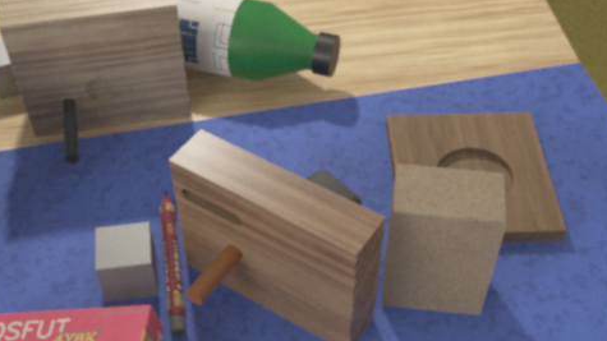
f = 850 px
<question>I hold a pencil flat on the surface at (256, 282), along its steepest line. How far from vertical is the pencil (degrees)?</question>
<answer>0 degrees</answer>
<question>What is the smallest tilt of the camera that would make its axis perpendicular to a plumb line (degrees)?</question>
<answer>46 degrees</answer>
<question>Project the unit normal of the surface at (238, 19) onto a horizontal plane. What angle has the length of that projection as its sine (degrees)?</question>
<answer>26 degrees</answer>
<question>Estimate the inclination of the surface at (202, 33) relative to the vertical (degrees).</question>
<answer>35 degrees</answer>
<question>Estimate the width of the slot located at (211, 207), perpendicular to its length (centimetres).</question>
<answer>1 cm</answer>
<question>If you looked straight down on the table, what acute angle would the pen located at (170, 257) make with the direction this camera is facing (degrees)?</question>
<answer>10 degrees</answer>
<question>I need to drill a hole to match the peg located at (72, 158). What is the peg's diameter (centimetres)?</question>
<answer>1 cm</answer>
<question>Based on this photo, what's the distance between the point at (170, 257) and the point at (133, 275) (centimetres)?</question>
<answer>3 cm</answer>
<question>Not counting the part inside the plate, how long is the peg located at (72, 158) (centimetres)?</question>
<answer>5 cm</answer>
